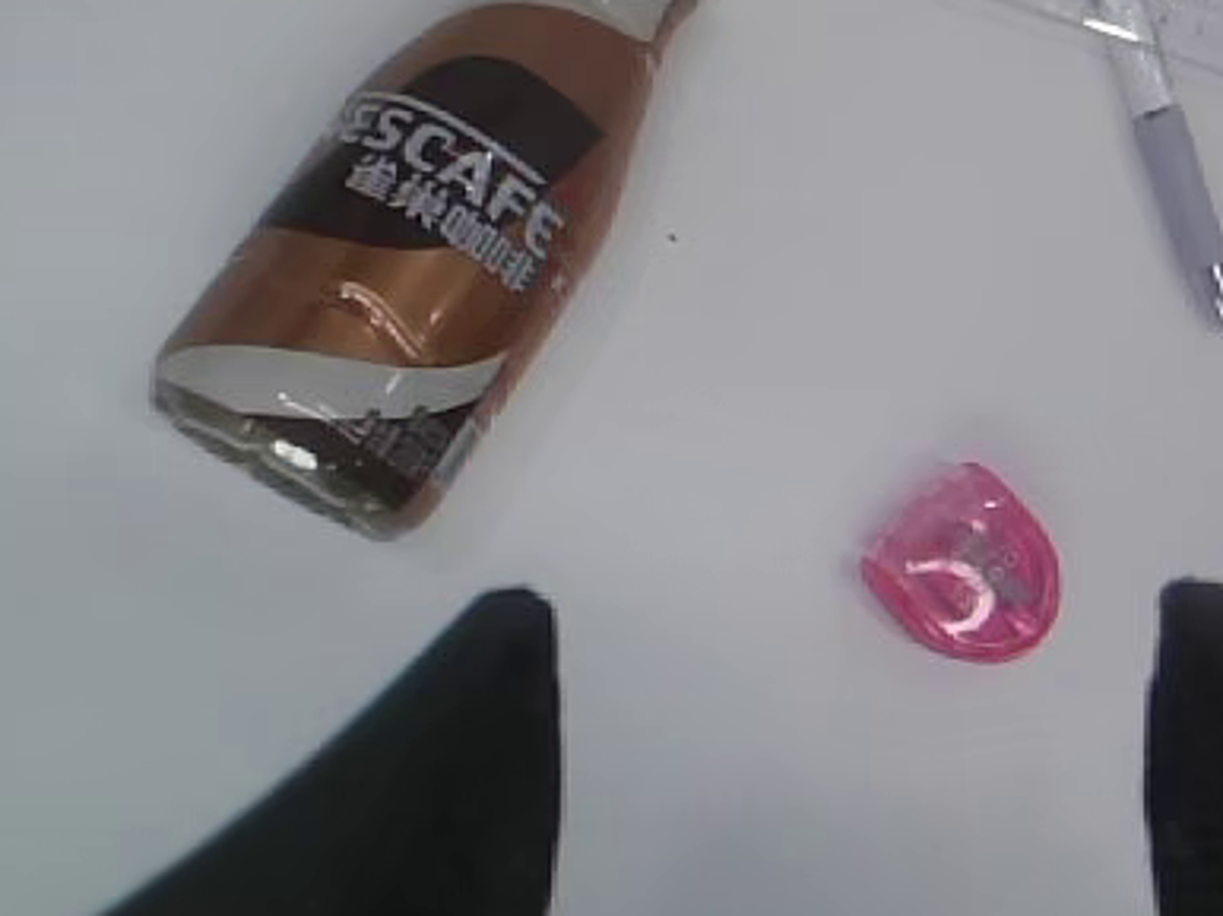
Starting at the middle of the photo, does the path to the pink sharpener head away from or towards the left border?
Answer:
away from
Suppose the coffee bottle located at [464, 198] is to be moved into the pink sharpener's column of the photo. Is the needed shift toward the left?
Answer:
no
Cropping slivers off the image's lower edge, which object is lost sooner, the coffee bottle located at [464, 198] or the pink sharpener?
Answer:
the pink sharpener
